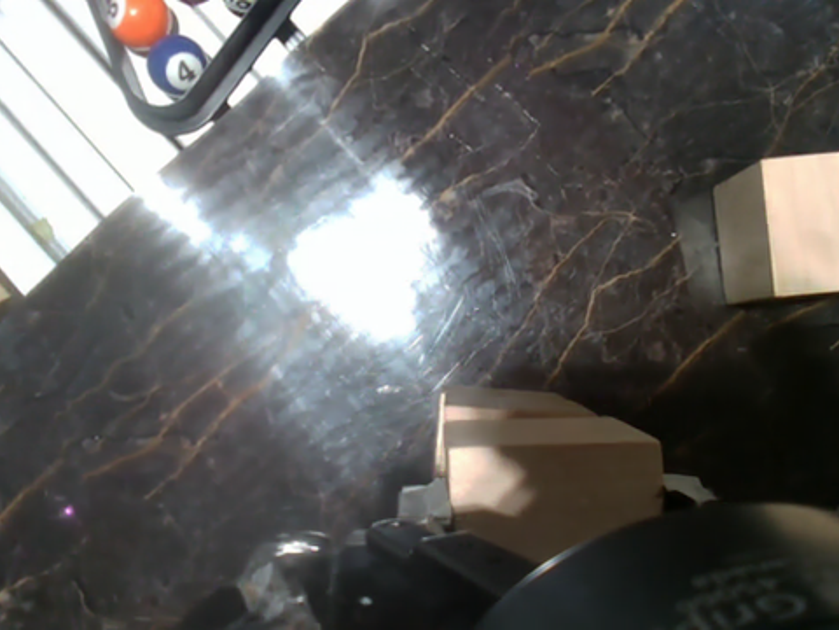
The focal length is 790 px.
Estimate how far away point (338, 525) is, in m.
0.338
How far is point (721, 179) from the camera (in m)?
0.338
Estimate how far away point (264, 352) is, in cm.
34.1
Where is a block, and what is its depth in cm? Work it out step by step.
Location: (808, 207)
Edge pixels: (802, 156), (816, 292)
Apparent span = √((816 − 802)² + (292 − 156)²) = 137 px
Actual span ≈ 4.9 cm
Depth = focal length × actual span ÷ apparent span = 790 × 4.9 ÷ 137 = 28.3 cm
